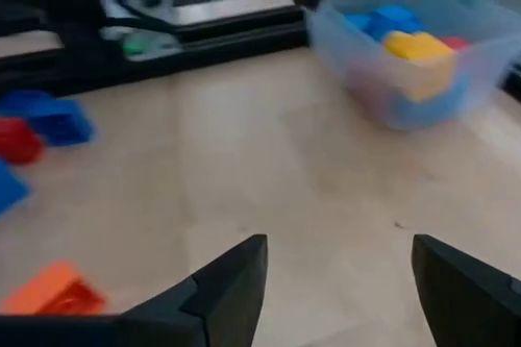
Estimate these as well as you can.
[request] Reading the photo as a north-up map, which of the small red block at (4, 135) or the yellow block at (425, 79) would you reach first when walking in from its southern edge?
[reply] the small red block
[request] Using the usual image convention with the origin at the top-left corner, which has a smaller row index: the small orange block at (57, 293) or the small red block at (4, 135)?
[reply] the small red block
[request] Cutting a taut straight cable from the camera to each object, which object, the small orange block at (57, 293) or the yellow block at (425, 79), gets the longer cable?
[reply] the yellow block
[request] Moving leftward in the image from the small orange block at (57, 293), is the gripper heading toward or away from the yellow block at (425, 79)?
[reply] away from
[request] Would the small orange block at (57, 293) lead if the yellow block at (425, 79) and the small orange block at (57, 293) got reeled in toward the camera together?
[reply] yes
[request] Going to the yellow block at (425, 79) and then back again, does the gripper move leftward first, in the camera's view?
[reply] no
